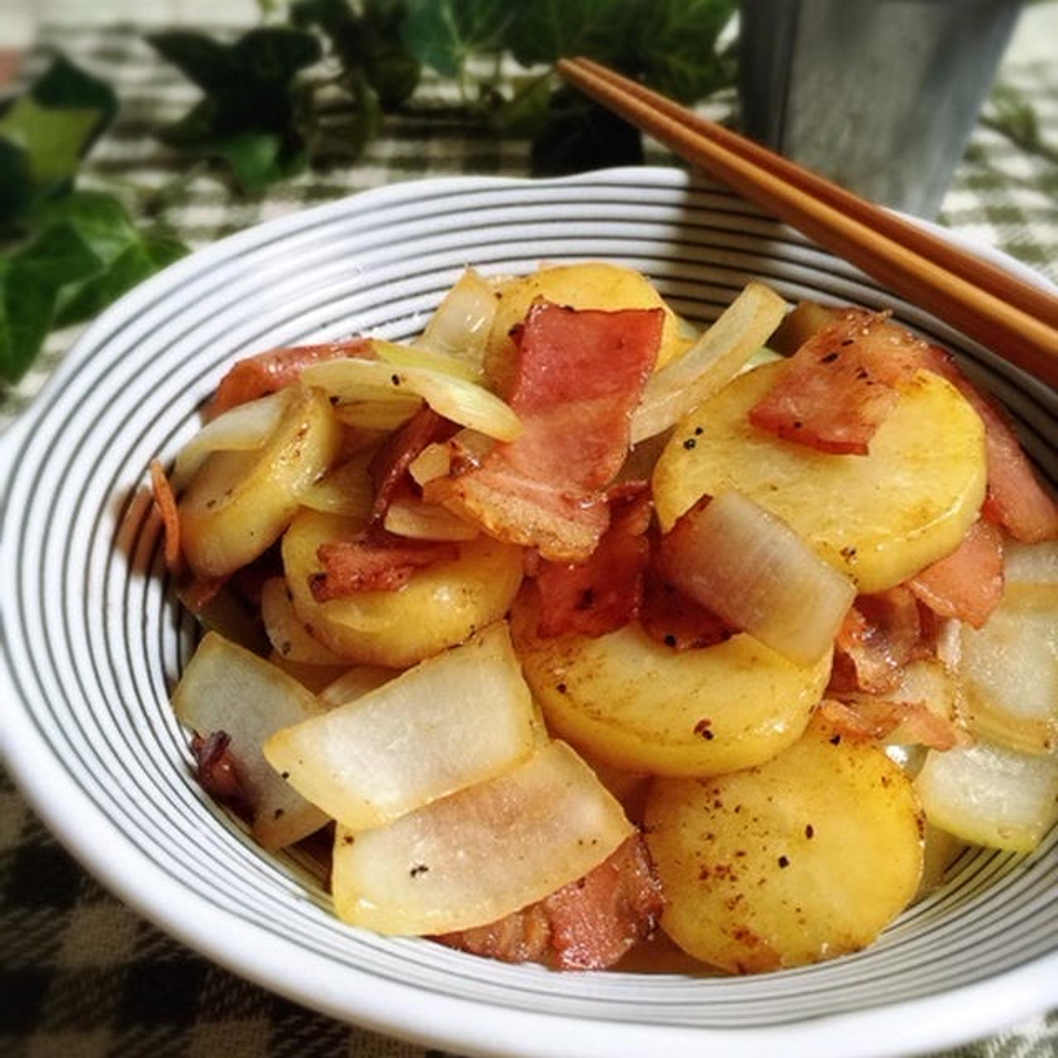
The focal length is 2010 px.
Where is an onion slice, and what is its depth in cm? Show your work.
Pixel: (478, 848)
Edges: (336, 905), (614, 799)
Size in pixels = √((614 - 336)² + (905 - 799)²) = 298 px
Physical size ≈ 4.1 cm
Depth = focal length · physical size / size in pixels = 2010 · 4.1 / 298 = 27.7 cm
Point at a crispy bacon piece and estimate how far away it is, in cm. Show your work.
Pixel: (559, 430)
Edges: (513, 539), (619, 311)
Size in pixels = √((619 - 513)² + (539 - 311)²) = 251 px
Physical size ≈ 3.8 cm
Depth = focal length · physical size / size in pixels = 2010 · 3.8 / 251 = 30.4 cm
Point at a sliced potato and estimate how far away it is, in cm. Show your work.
Pixel: (838, 490)
Edges: (660, 460), (981, 493)
Size in pixels = √((981 - 660)² + (493 - 460)²) = 323 px
Physical size ≈ 4.8 cm
Depth = focal length · physical size / size in pixels = 2010 · 4.8 / 323 = 29.9 cm
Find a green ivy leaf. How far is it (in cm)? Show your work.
Pixel: (243, 100)
Edges: (230, 43), (265, 185)
Size in pixels = √((265 - 230)² + (185 - 43)²) = 146 px
Physical size ≈ 3.7 cm
Depth = focal length · physical size / size in pixels = 2010 · 3.7 / 146 = 50.9 cm
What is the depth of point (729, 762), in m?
0.284
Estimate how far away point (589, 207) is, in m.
0.375
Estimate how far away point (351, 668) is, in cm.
30.1
